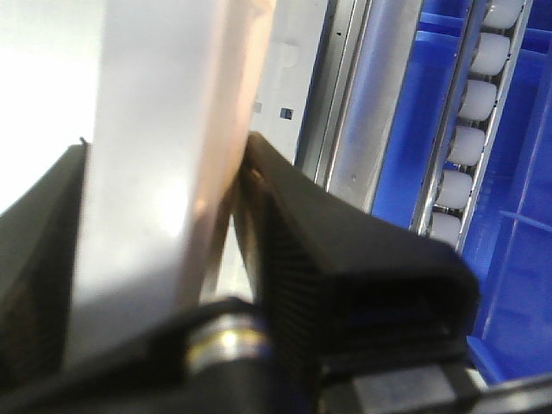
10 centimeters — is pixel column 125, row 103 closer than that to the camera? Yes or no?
yes
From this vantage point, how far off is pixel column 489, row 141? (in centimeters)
30.6
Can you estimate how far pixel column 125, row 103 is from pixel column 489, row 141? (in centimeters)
29.3
